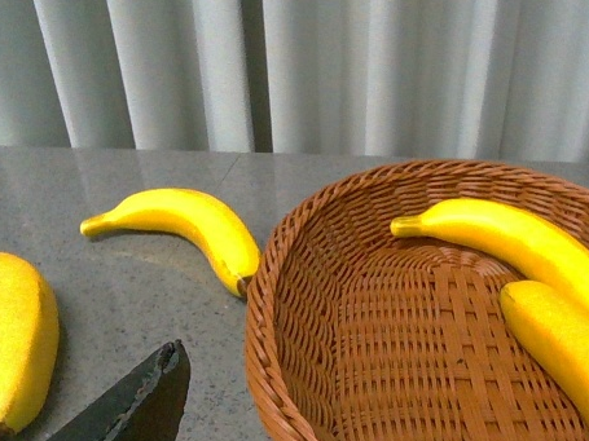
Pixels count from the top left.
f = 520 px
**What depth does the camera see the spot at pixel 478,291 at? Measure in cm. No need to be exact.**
36 cm

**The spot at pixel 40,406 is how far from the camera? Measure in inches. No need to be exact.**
11 in

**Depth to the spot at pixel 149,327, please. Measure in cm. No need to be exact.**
35 cm

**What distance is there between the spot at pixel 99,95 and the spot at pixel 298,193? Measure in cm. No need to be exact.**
31 cm

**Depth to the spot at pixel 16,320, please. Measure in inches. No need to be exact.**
12 in

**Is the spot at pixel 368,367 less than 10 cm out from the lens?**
no

